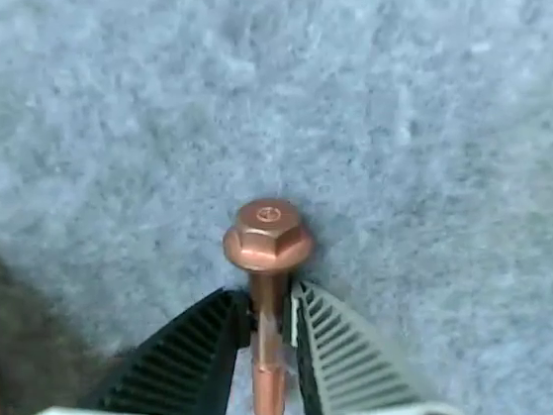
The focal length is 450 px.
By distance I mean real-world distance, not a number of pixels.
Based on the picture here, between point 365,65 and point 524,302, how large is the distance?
0.283 feet

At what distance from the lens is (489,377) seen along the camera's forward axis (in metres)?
0.15

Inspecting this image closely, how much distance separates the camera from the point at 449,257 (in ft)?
0.39

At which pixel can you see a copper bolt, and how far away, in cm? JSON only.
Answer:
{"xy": [267, 243], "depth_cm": 9.9}

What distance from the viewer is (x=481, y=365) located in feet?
0.47

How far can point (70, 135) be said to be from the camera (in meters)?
0.10

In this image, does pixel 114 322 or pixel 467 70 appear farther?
pixel 114 322

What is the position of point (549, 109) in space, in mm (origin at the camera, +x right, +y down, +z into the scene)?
(60, -21, 99)

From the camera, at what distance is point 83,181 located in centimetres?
10.2

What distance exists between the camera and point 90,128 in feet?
0.31

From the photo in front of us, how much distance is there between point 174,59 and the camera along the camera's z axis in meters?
0.09

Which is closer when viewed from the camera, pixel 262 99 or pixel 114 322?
pixel 262 99

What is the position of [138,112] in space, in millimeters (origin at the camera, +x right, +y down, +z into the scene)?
(-29, -20, 95)

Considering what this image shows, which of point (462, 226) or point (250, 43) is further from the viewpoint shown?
point (462, 226)

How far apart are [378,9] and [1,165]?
0.281ft

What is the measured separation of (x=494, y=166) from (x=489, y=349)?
0.07 metres

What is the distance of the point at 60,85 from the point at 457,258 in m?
0.10

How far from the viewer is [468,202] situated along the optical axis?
0.11 meters
